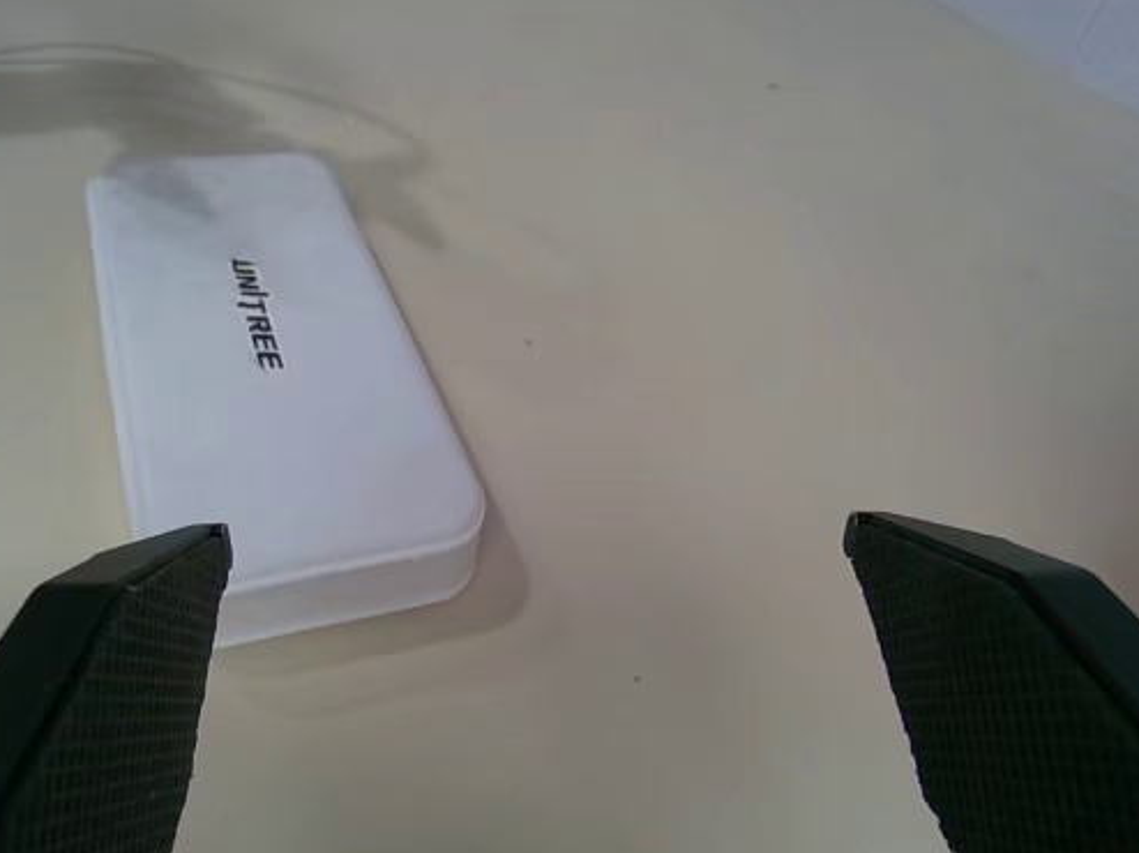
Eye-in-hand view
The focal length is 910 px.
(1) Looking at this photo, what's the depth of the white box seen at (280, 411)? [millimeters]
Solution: approximately 228 millimeters
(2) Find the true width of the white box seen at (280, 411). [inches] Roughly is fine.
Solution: approximately 3 inches
